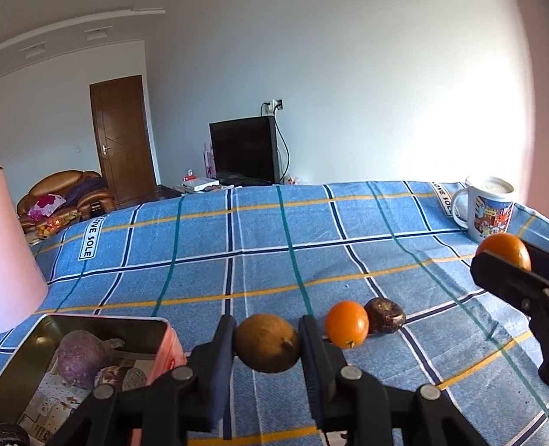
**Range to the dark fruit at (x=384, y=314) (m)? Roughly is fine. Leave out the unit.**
0.19

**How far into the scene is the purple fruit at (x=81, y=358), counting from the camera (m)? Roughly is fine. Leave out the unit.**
0.13

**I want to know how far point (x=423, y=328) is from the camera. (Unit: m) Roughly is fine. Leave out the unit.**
0.20

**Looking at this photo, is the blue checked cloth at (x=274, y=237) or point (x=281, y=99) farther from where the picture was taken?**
point (x=281, y=99)

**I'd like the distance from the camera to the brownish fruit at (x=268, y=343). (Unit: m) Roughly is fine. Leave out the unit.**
0.10

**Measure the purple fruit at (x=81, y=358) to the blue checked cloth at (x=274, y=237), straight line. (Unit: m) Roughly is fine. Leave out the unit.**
0.27

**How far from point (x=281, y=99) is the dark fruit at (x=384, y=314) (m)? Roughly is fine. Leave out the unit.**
1.71

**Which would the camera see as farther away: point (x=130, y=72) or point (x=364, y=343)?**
point (x=130, y=72)

